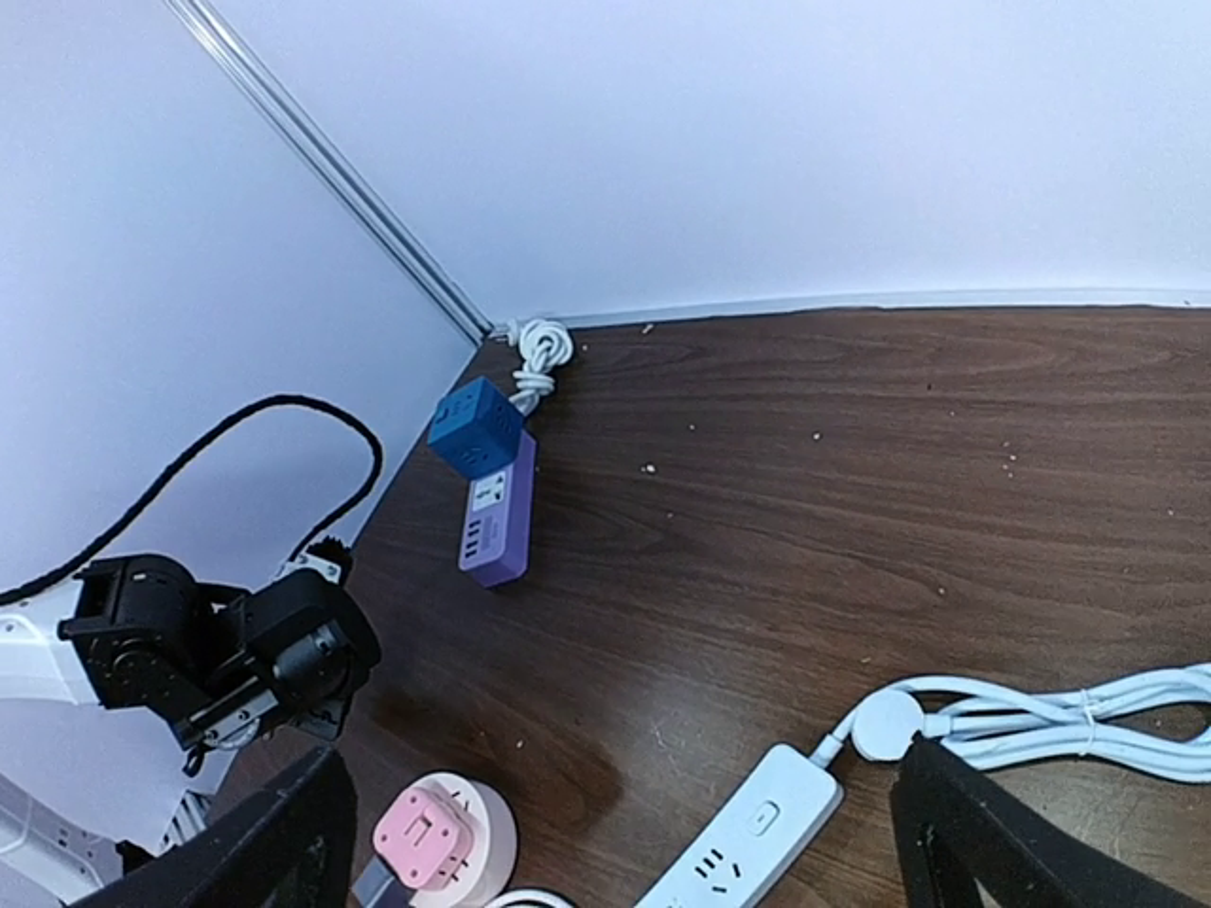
Query: To give the purple power strip located at column 494, row 553 more sideways clearance from the white power strip located at column 788, row 795, which way should the purple power strip located at column 494, row 553 be slid in the image, right or left?
Result: left
Query: After spinning the image a half circle, would the white power strip located at column 788, row 795 lie right or left of centre?
Result: left
Query: If the two objects were actually the same size, which would look bigger in the image, the purple power strip located at column 494, row 553 or the white power strip located at column 788, row 795?
Result: the white power strip
Query: If a point cloud filter discards everything nearer than a cutoff distance, which of the purple power strip located at column 494, row 553 or the white power strip located at column 788, row 795 could survive while the other is cut?
Result: the purple power strip
